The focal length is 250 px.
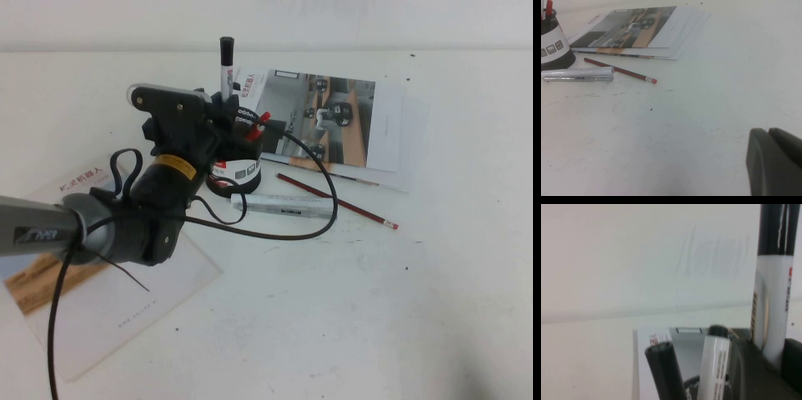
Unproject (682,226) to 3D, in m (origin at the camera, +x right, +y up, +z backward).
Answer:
(0.022, 0.131, -0.409)

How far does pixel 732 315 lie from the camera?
0.497m

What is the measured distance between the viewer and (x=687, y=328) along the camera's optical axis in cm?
44.4

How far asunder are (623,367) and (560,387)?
0.262 ft

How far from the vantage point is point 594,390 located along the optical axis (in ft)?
0.988

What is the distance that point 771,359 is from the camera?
0.332ft

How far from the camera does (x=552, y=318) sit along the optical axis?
0.437m

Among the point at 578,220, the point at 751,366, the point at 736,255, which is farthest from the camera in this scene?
the point at 736,255

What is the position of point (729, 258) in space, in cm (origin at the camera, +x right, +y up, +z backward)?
(11.5, 8.7, -46.6)

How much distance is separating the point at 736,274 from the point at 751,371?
1.406 ft

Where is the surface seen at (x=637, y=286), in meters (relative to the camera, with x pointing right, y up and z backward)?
(-0.057, 0.034, -0.445)

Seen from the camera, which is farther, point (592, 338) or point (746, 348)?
point (592, 338)

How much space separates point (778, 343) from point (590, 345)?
330mm

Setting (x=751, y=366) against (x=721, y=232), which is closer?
(x=751, y=366)

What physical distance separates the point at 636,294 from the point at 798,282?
355 mm

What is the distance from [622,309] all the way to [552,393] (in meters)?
0.200

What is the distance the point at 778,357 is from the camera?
0.339 ft

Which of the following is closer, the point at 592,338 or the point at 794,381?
the point at 794,381

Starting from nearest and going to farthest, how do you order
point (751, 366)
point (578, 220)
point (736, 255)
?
point (751, 366)
point (578, 220)
point (736, 255)

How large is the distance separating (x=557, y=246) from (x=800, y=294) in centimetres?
50.4

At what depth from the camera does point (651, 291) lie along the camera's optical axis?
45.7 cm

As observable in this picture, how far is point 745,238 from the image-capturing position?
45.2 centimetres

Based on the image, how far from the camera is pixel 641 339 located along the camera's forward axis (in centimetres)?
40.4
